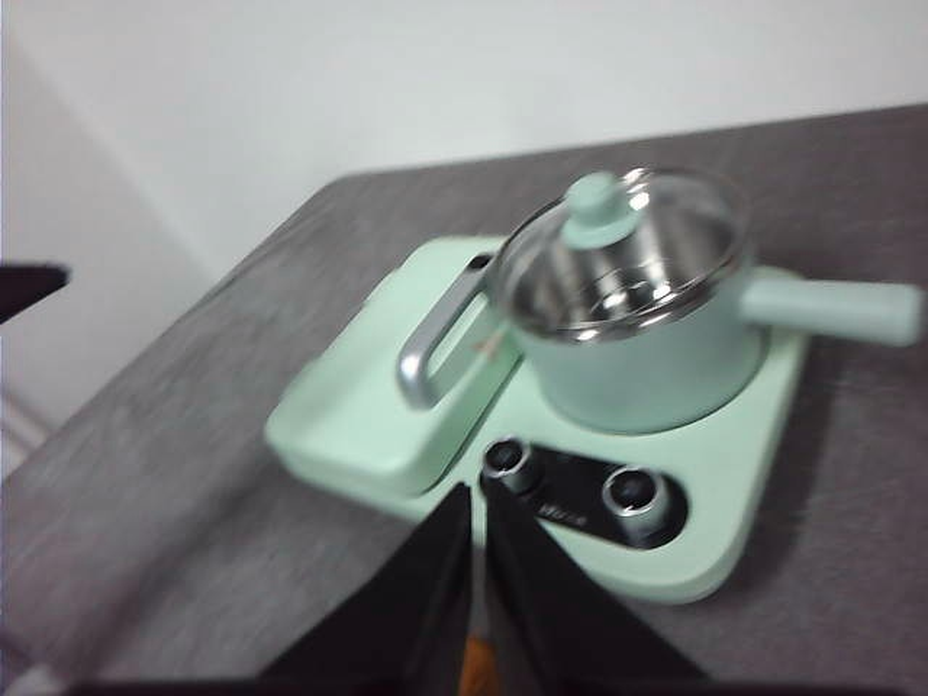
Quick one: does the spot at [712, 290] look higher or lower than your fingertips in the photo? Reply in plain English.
The spot at [712, 290] is higher in the photo.

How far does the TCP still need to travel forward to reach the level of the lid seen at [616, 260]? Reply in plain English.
In the pointing direction, the distance still to close between the jaws and the lid seen at [616, 260] is 0.315 metres.

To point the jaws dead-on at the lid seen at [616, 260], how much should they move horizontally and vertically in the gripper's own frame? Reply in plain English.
Aligning the claw with the lid seen at [616, 260] in gripper coordinates takes 0.092 metres to the right and 0.031 metres down.

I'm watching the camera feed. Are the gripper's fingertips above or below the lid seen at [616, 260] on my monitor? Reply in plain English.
The gripper's fingertips appear below the lid seen at [616, 260] in the photo.

